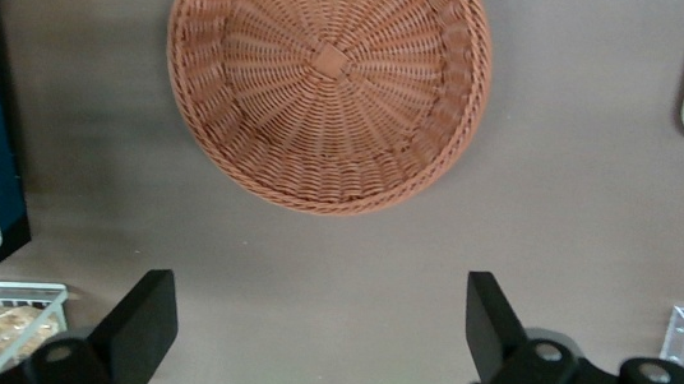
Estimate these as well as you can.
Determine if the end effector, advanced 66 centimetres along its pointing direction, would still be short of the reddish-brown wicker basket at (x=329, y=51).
No
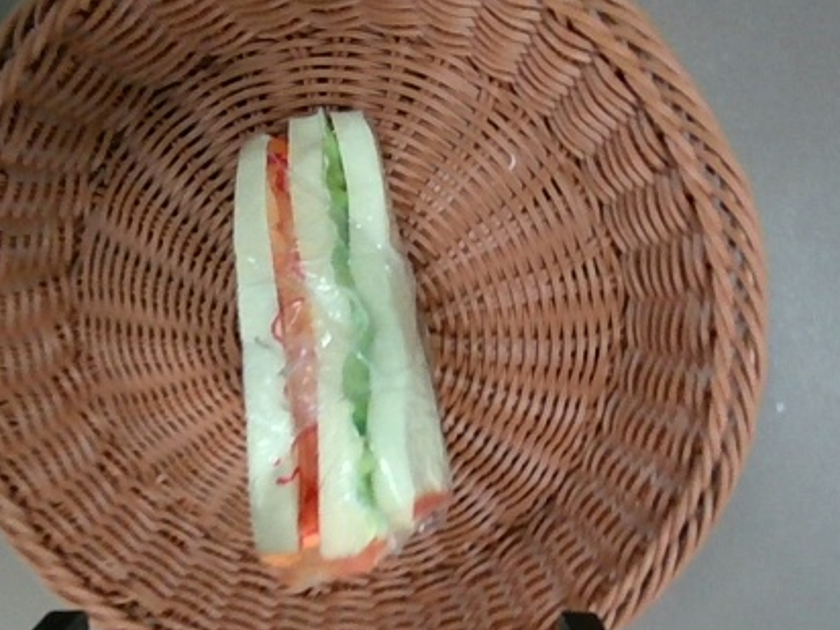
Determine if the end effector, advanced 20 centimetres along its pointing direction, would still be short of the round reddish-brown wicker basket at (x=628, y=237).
No
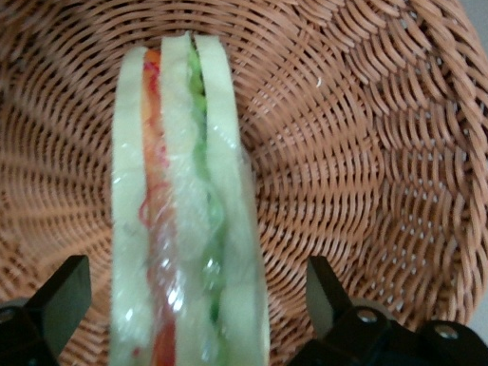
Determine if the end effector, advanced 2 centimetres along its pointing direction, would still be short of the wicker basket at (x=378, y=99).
Yes
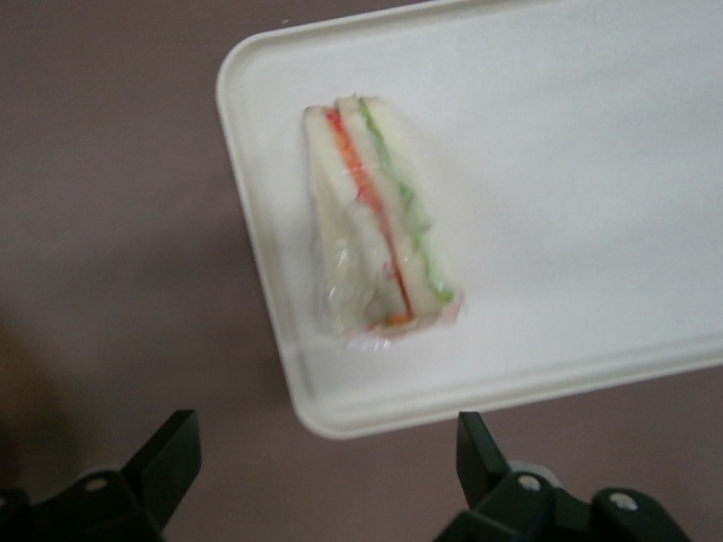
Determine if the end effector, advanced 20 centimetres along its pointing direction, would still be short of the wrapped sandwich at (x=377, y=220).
No
